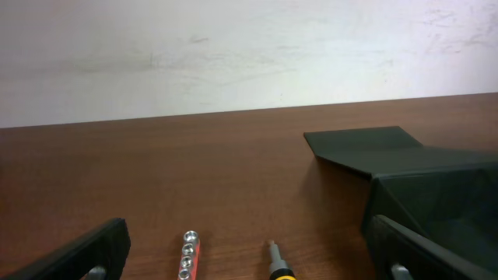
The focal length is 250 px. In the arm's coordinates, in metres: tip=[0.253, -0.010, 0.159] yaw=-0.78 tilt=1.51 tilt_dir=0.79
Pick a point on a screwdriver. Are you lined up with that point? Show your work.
Screwdriver: pixel (277, 268)
Where the gripper would land if it went straight down: below the image
Error right in the image ≈ 0.022 m
Error up in the image ≈ 0.083 m
Image right, in the arm's axes = (cos(yaw), sin(yaw)) = (cos(-0.78), sin(-0.78)) = (0.711, -0.703)
Image up, in the arm's axes = (-sin(yaw), cos(yaw)) = (0.703, 0.711)
Move = error right · image right + error up · image up = 0.022 · (0.711, -0.703) + 0.083 · (0.703, 0.711) = (0.074, 0.044) m
New position = tip + move = (0.253, -0.010) + (0.074, 0.044) = (0.327, 0.034) m
Length of the move = √(0.074² + 0.044²) = 0.086 m
Lined up (within 0.02 m)? 0.086 ≥ 0.02, so no
